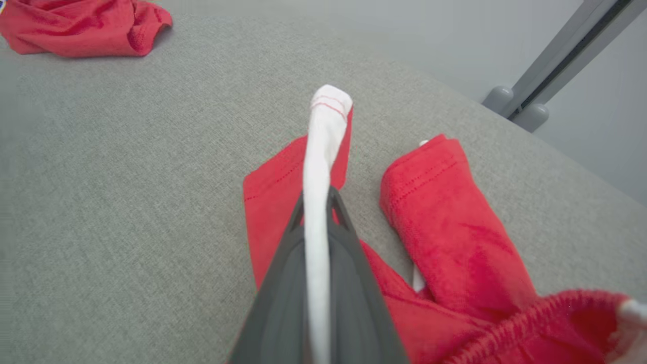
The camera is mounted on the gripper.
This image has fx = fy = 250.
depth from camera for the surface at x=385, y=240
159 mm

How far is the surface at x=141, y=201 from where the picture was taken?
165 mm

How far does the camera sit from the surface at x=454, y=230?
127 mm

